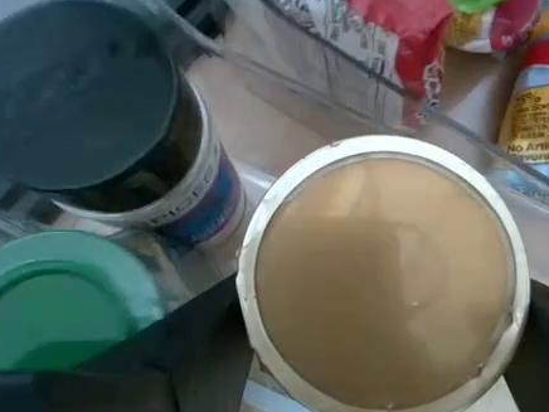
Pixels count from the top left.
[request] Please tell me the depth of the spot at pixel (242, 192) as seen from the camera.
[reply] 183 millimetres
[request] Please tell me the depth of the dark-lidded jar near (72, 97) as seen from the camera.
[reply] 89 millimetres
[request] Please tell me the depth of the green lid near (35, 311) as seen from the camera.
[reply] 88 millimetres
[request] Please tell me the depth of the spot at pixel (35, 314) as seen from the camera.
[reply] 87 millimetres
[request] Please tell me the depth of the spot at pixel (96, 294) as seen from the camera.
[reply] 86 millimetres
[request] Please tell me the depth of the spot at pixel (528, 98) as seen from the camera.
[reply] 171 millimetres
